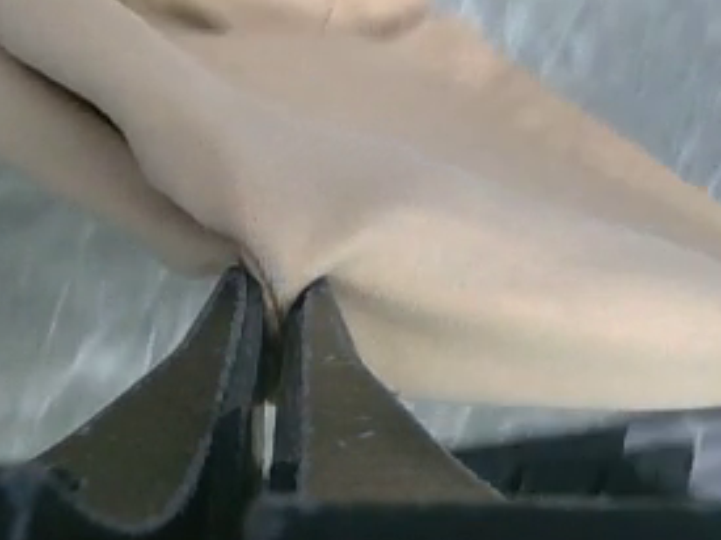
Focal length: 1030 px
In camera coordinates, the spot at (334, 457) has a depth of 8.4 centimeters.
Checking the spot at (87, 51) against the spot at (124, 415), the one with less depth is the spot at (124, 415).
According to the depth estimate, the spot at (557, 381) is 20.7 centimeters from the camera.
